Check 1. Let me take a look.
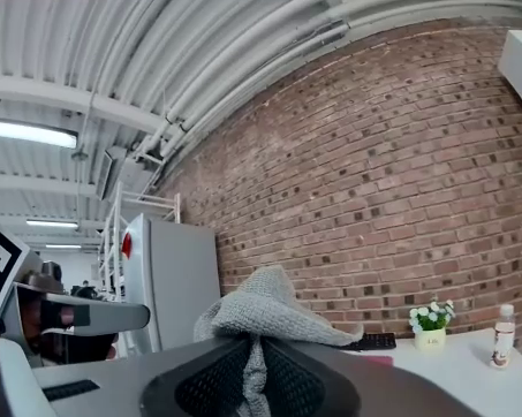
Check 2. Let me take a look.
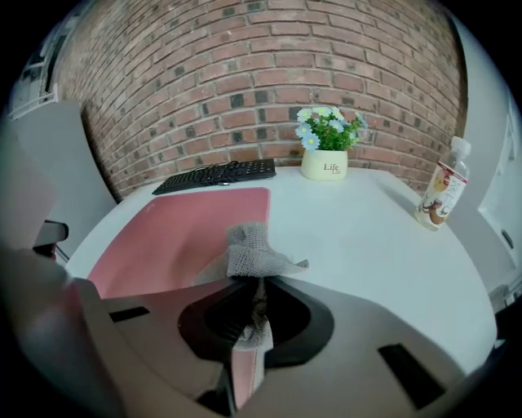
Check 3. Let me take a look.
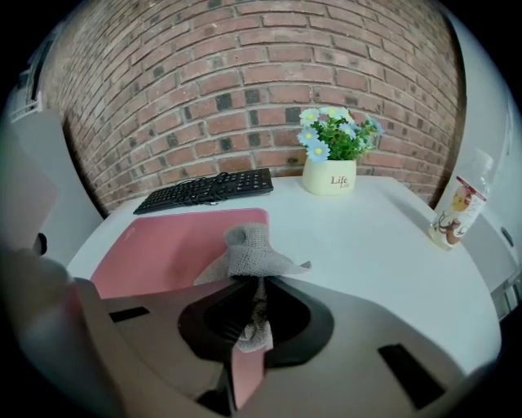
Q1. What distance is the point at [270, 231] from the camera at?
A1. roughly 19 cm

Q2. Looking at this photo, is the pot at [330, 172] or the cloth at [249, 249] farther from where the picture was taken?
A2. the pot

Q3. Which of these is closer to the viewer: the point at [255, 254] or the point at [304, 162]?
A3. the point at [255, 254]

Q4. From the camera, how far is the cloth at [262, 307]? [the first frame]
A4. roughly 9 cm

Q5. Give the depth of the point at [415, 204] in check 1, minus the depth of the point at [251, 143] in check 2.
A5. 24 cm

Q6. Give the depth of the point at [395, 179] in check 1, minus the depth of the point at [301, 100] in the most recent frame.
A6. 45 cm

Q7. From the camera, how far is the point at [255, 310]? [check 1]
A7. roughly 9 cm

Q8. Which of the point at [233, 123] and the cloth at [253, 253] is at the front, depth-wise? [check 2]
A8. the cloth at [253, 253]

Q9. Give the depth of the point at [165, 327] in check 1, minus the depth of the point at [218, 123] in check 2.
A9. 37 cm

